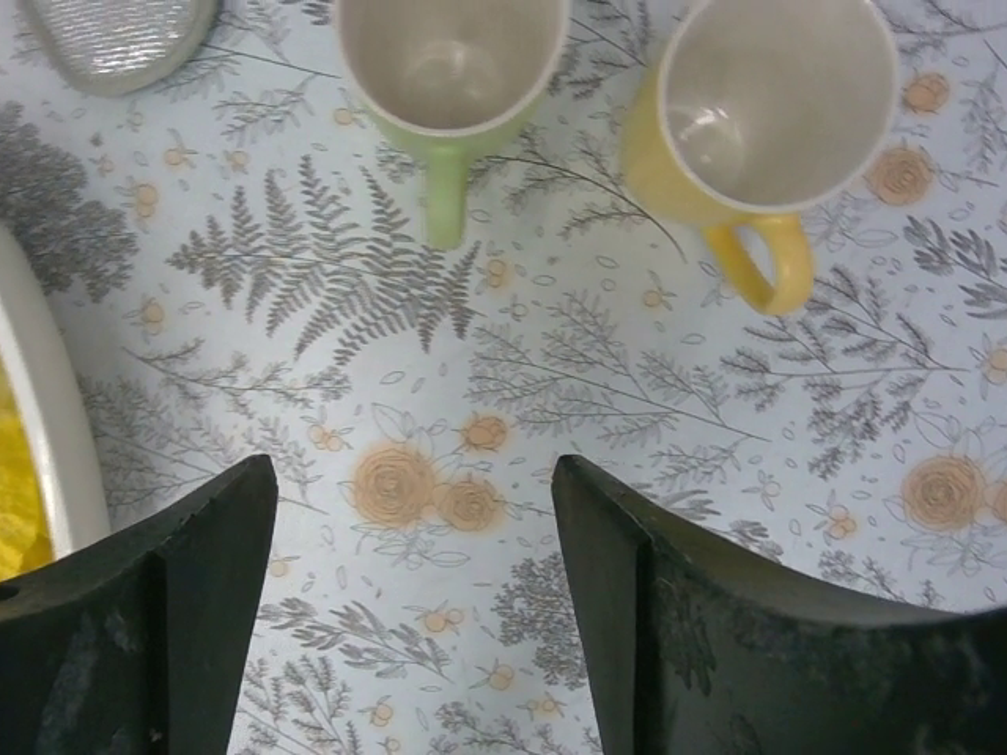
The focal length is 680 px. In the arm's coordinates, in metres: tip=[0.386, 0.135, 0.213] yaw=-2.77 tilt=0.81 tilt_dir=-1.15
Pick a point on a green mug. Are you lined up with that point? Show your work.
Green mug: at (452, 63)
Spot straight below the gripper: (439, 394)
Gap right in the picture ≈ 0.008 m
Gap up in the picture ≈ 0.161 m
Picture right, in the arm's axes = (cos(yaw), sin(yaw)) = (cos(-2.77), sin(-2.77)) = (-0.932, -0.363)
Picture up, in the arm's axes = (-sin(yaw), cos(yaw)) = (0.363, -0.932)
Move = gap right × picture right + gap up × picture up = 0.008 × (-0.932, -0.363) + 0.161 × (0.363, -0.932) = (0.051, -0.153) m
Goal = tip + move = (0.386, 0.135) + (0.051, -0.153) = (0.437, -0.018) m
Distance to move = √(0.051² + (-0.153)²) = 0.161 m
Lined up (within 0.02 m)? 0.161 ≥ 0.02, so no
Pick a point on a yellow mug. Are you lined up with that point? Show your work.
Yellow mug: at (773, 104)
Spot straight below the gripper: (439, 394)
Gap right in the picture ≈ 0.148 m
Gap up in the picture ≈ 0.130 m
Picture right, in the arm's axes = (cos(yaw), sin(yaw)) = (cos(-2.77), sin(-2.77)) = (-0.932, -0.363)
Picture up, in the arm's axes = (-sin(yaw), cos(yaw)) = (0.363, -0.932)
Move = gap right × picture right + gap up × picture up = 0.148 × (-0.932, -0.363) + 0.130 × (0.363, -0.932) = (-0.091, -0.175) m
Goal = tip + move = (0.386, 0.135) + (-0.091, -0.175) = (0.295, -0.040) m
Distance to move = √((-0.091)² + (-0.175)²) = 0.197 m
Lined up (within 0.02 m)? 0.197 ≥ 0.02, so no
